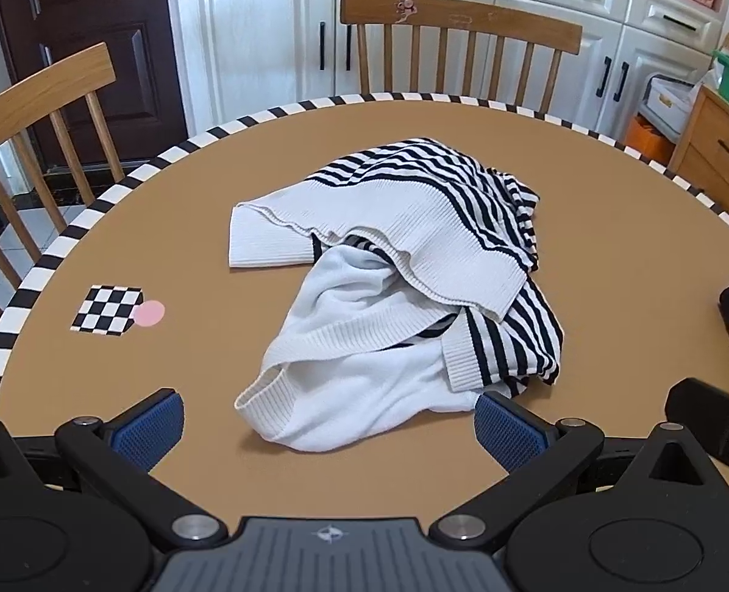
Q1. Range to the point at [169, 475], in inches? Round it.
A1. 9 inches

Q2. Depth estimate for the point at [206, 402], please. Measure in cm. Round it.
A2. 28 centimetres

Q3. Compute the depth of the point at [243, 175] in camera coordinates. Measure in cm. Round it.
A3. 46 centimetres

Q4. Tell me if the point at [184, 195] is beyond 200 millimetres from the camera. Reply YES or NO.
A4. YES

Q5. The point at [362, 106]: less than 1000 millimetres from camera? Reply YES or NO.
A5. YES

